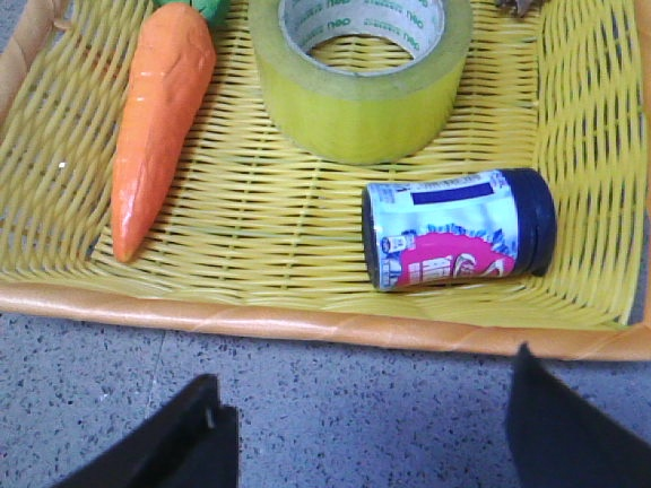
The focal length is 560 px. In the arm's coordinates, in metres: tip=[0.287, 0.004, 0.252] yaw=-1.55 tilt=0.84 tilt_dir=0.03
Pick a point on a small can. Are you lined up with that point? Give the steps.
Small can: pixel (458, 229)
Going straight down, the gripper lands at: (377, 482)
Gap right in the picture ≈ 0.036 m
Gap up in the picture ≈ 0.090 m
Picture right, in the arm's axes = (cos(yaw), sin(yaw)) = (cos(-1.55), sin(-1.55)) = (0.021, -1.000)
Picture up, in the arm's axes = (-sin(yaw), cos(yaw)) = (1.000, 0.021)
Move = gap right × picture right + gap up × picture up = 0.036 × (0.021, -1.000) + 0.090 × (1.000, 0.021) = (0.091, -0.034) m
New position = tip + move = (0.287, 0.004) + (0.091, -0.034) = (0.378, -0.030) m
Length of the move = √(0.091² + (-0.034)²) = 0.097 m
Lined up (within 0.02 m)? 0.097 ≥ 0.02, so no
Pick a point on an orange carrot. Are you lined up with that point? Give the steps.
Orange carrot: pixel (159, 119)
Going straight down, the gripper lands at: (377, 482)
Gap right in the picture ≈ -0.102 m
Gap up in the picture ≈ 0.165 m
Picture right, in the arm's axes = (cos(yaw), sin(yaw)) = (cos(-1.55), sin(-1.55)) = (0.021, -1.000)
Picture up, in the arm's axes = (-sin(yaw), cos(yaw)) = (1.000, 0.021)
Move = gap right × picture right + gap up × picture up = -0.102 × (0.021, -1.000) + 0.165 × (1.000, 0.021) = (0.163, 0.105) m
New position = tip + move = (0.287, 0.004) + (0.163, 0.105) = (0.450, 0.109) m
Length of the move = √(0.163² + 0.105²) = 0.194 m
Lined up (within 0.02 m)? 0.194 ≥ 0.02, so no
